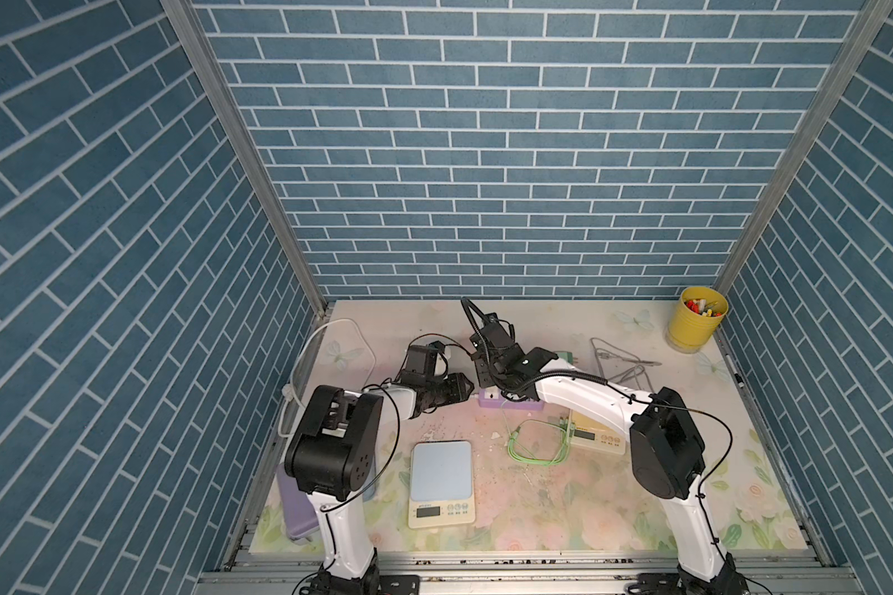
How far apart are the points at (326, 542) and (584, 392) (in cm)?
43.5
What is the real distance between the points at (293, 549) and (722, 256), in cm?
125.6
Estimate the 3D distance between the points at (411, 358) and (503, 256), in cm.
45.9
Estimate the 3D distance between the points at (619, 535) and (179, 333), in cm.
90.9
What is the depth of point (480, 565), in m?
0.820
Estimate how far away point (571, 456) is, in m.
0.929
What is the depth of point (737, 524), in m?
0.845
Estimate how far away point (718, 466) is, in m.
0.568
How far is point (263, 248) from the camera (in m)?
0.997
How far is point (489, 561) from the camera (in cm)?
81.9
